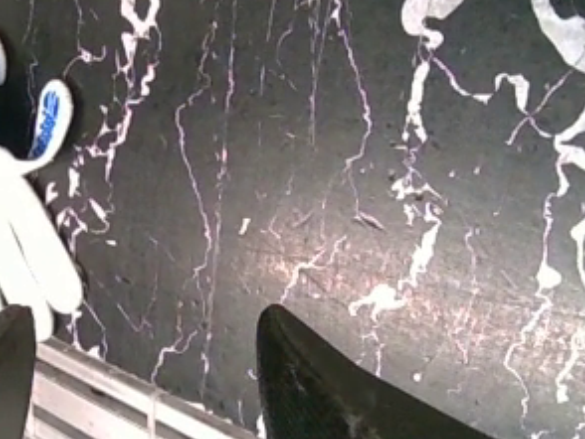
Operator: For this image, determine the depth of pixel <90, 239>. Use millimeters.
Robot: Approx. 365 mm
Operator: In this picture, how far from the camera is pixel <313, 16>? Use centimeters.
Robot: Approx. 28.1 cm
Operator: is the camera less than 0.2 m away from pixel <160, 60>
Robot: No
